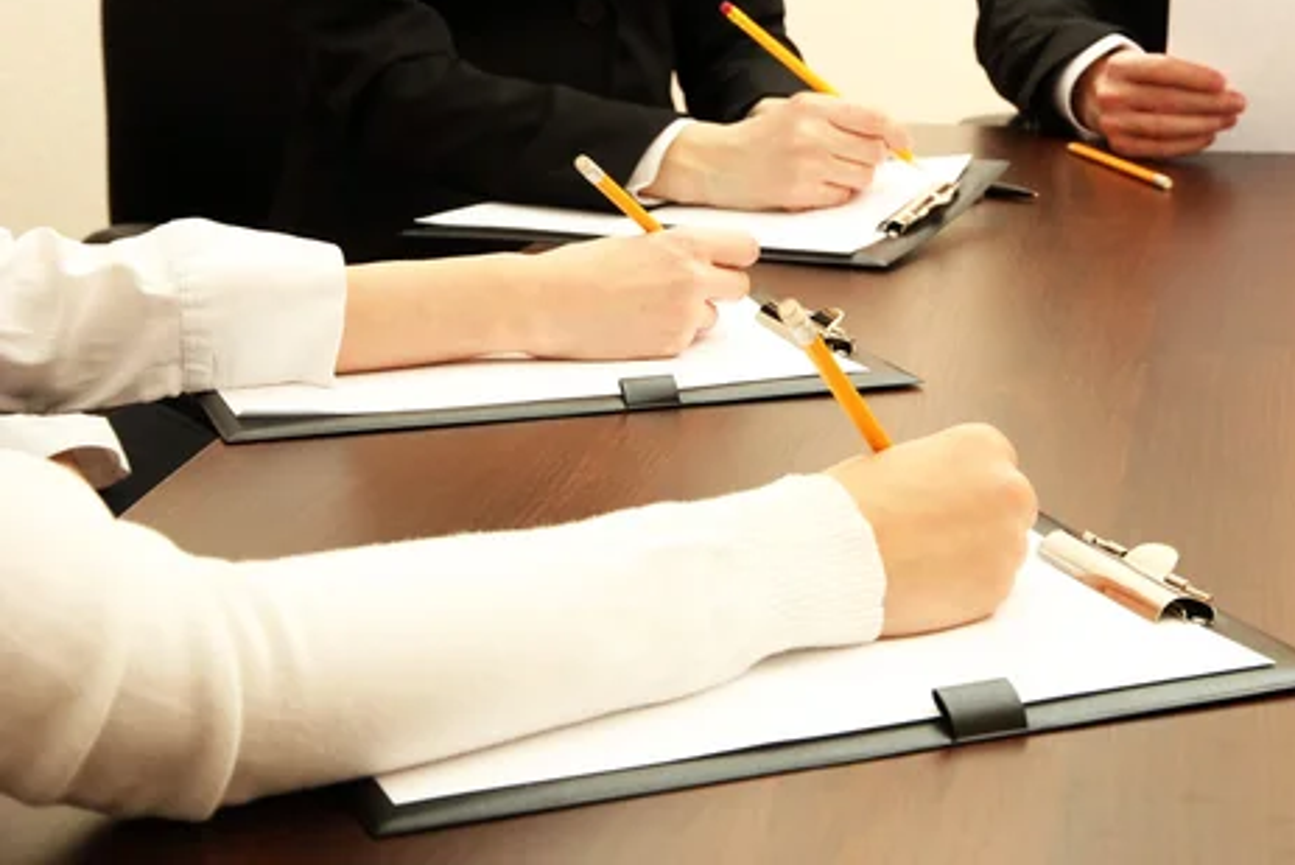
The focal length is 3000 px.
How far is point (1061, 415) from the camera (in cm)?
138.7
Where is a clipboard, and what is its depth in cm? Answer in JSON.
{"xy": [885, 743], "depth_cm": 105.8}
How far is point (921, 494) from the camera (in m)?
1.166
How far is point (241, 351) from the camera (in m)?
1.429
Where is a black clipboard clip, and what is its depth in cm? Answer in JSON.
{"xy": [1131, 575], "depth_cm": 116.5}
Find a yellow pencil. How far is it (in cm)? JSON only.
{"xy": [787, 57], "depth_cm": 201.3}
